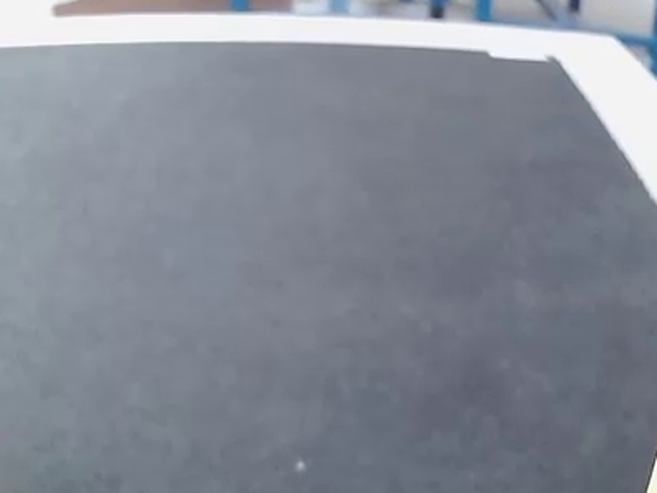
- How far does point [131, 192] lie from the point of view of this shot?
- 61.6 cm
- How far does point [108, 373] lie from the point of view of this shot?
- 43.6 cm
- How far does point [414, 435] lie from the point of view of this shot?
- 40.4 cm
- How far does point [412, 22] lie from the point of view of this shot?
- 106.3 cm
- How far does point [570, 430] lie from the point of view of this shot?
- 40.8 cm
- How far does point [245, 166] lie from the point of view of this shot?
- 65.9 cm
